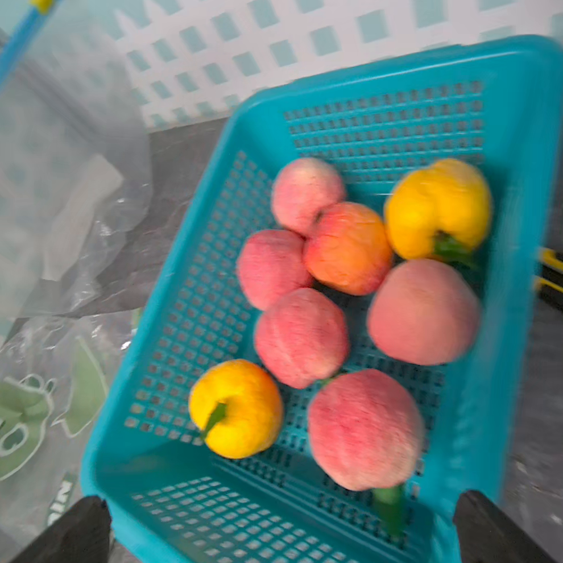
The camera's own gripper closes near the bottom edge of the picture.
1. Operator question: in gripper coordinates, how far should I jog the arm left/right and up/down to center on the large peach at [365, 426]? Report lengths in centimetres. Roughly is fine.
right: 5cm, down: 7cm
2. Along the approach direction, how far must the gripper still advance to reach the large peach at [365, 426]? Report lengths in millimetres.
115mm
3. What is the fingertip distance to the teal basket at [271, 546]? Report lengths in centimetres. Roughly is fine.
17cm
